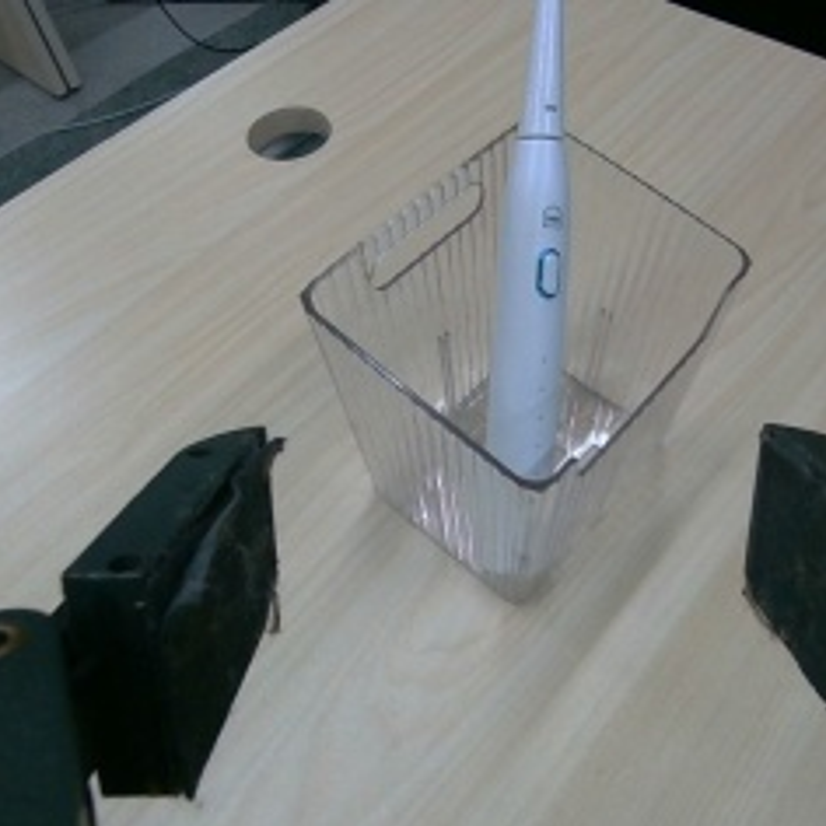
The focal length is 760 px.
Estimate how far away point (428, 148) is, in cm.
43.5
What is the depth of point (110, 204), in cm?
41.6
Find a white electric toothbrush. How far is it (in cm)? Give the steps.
Location: (523, 407)
Endpoints: (501, 238), (564, 240)
Size in the image = √((564 − 501)² + (240 − 238)²) = 63 px
Real size ≈ 2.1 cm
Depth = focal length × real size ÷ size in the image = 760 × 2.1 ÷ 63 = 25.3 cm
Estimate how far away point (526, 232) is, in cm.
24.8
